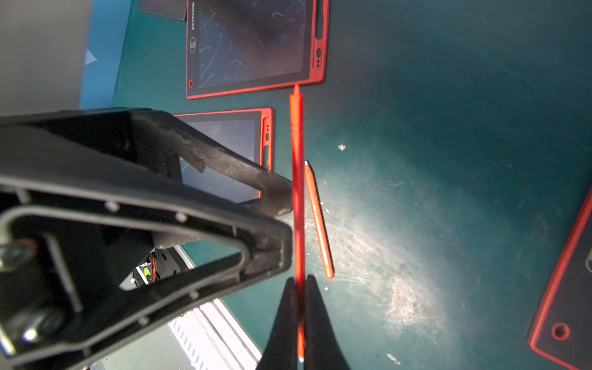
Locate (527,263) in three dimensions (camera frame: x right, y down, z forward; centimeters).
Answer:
(16.5, 6.1, 14.8)

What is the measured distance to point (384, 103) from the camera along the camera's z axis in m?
0.189

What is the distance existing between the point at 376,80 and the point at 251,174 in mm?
154

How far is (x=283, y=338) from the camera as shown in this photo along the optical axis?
0.063m

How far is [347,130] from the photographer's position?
20.5cm

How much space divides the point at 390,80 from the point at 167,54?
1.146 ft

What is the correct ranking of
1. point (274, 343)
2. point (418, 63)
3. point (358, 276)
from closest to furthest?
point (274, 343) < point (418, 63) < point (358, 276)

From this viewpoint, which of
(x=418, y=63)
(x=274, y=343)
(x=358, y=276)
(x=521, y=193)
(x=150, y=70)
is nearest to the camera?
(x=274, y=343)

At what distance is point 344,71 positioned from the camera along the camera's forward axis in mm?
205

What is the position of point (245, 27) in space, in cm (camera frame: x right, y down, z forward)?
(-6.3, -16.9, 25.9)

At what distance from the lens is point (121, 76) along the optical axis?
1.370 feet

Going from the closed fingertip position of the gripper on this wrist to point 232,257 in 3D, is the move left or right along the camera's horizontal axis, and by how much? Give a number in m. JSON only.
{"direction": "left", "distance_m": 0.027}

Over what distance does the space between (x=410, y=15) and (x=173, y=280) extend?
0.240m

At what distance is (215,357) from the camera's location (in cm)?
30.3

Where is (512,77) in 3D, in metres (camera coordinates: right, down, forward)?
(0.156, -0.063, 0.148)

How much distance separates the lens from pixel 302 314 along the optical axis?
0.262 ft

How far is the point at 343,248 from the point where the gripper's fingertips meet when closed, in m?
0.126

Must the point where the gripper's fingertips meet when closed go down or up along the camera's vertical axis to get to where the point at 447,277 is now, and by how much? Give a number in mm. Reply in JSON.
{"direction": "down", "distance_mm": 30}

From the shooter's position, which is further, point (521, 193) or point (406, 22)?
point (406, 22)

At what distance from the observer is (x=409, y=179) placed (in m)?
0.181

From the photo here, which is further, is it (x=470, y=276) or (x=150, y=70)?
(x=150, y=70)

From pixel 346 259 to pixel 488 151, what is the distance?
0.474 ft

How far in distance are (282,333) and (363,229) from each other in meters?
0.153

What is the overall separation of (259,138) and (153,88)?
0.253 metres

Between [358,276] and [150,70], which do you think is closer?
[358,276]

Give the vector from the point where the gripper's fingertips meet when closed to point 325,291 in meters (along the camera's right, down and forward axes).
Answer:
(0.030, 0.067, 0.126)

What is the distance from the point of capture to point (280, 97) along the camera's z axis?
0.785ft
